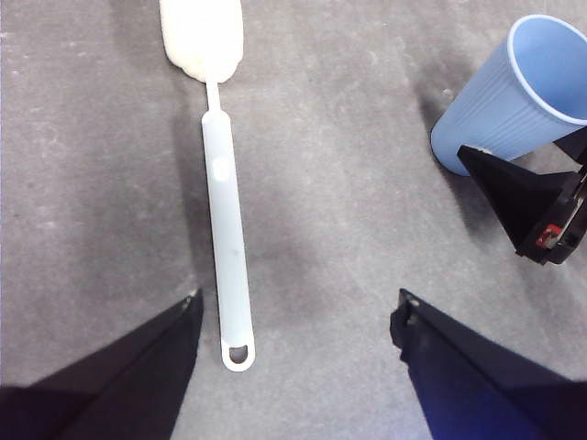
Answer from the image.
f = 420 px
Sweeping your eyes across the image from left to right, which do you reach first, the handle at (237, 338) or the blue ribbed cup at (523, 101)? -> the handle
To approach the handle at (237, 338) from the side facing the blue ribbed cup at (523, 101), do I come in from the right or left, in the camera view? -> right
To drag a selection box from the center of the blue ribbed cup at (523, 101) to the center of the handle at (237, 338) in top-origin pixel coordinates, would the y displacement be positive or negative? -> positive
